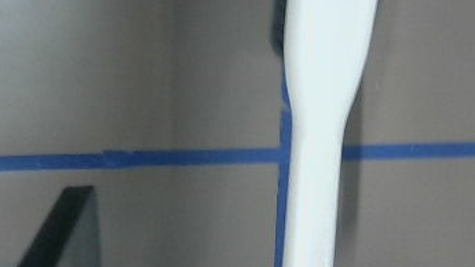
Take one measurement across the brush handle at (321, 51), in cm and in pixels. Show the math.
Physical size ≈ 3.7 cm
Opposite edges: (284, 47), (365, 57)
Size in the image = √((365 - 284)² + (57 - 47)²) = 82 px
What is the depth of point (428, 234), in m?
0.39
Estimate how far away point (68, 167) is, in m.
0.36
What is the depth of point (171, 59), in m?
0.34
